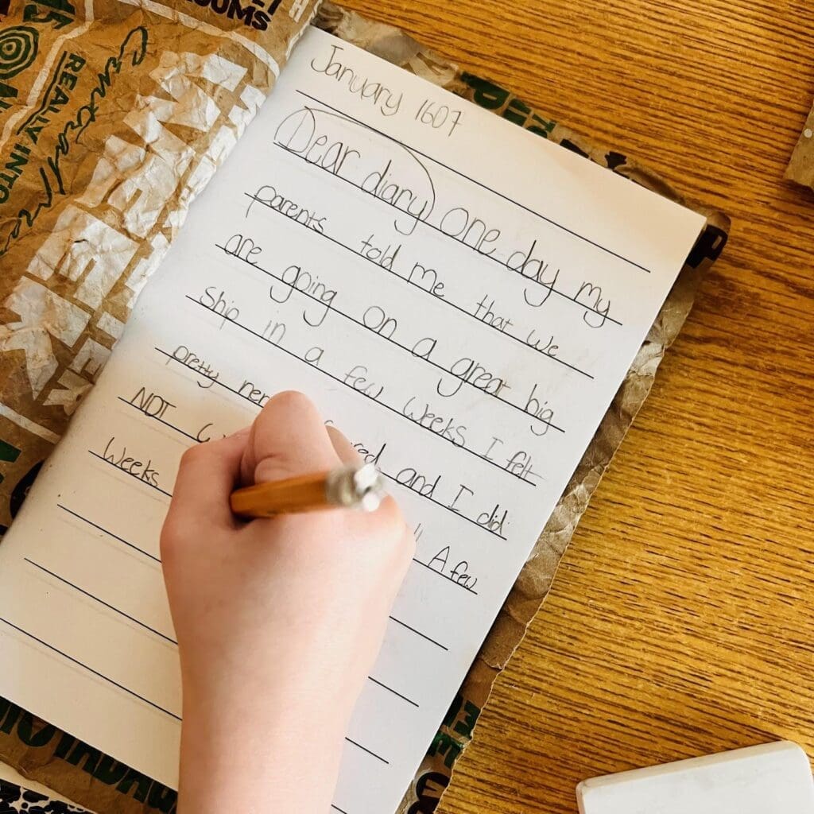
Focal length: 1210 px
the pencil at 312,494 range from camera	40.2 cm
